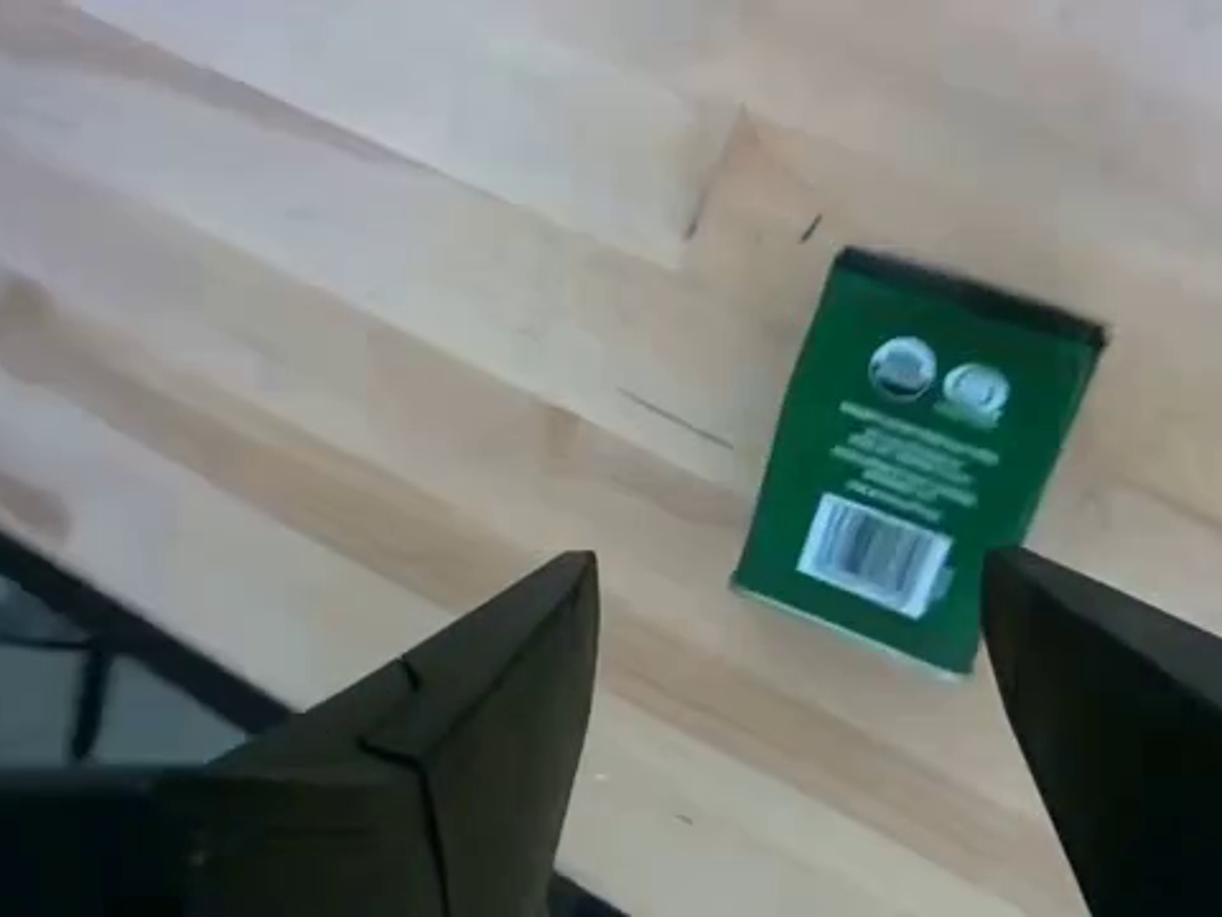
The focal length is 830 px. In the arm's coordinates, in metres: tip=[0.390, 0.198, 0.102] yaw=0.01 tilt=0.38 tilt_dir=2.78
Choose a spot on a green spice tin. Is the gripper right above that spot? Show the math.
Green spice tin: pixel (920, 464)
Spot straight below the gripper: (901, 470)
Offset right in the image ≈ 0.004 m
Offset up in the image ≈ 0.001 m
Image right, in the arm's axes = (cos(yaw), sin(yaw)) = (cos(0.01), sin(0.01)) = (1.000, 0.010)
Image up, in the arm's axes = (-sin(yaw), cos(yaw)) = (-0.010, 1.000)
Move = offset right · image right + offset up · image up = 0.004 · (1.000, 0.010) + 0.001 · (-0.010, 1.000) = (0.004, 0.001) m
Target = tip + move = (0.390, 0.198) + (0.004, 0.001) = (0.394, 0.199) m
Distance to move = √(0.004² + 0.001²) = 0.004 m
Lined up (within 0.02 m)? 0.004 < 0.02, so yes
